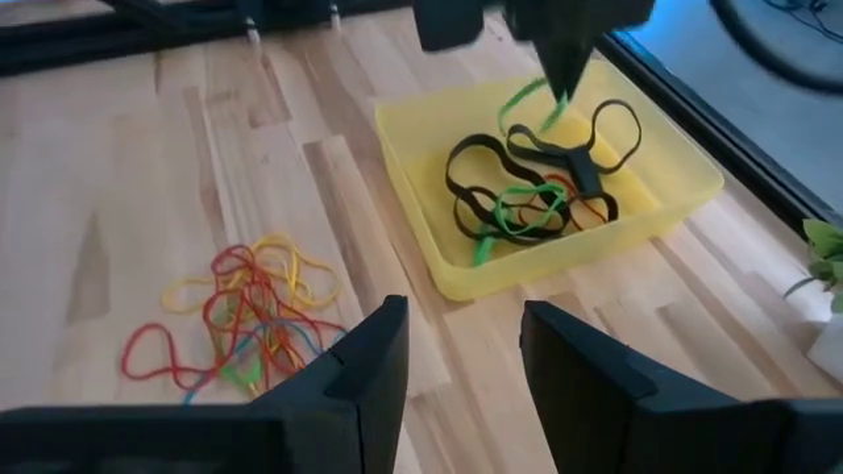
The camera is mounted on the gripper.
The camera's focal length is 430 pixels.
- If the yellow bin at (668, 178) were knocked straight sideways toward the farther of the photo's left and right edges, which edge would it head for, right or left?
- left
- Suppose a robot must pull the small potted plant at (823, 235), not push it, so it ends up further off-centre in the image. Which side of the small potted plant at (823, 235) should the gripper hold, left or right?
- right
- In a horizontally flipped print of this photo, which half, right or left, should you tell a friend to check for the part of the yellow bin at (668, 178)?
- left
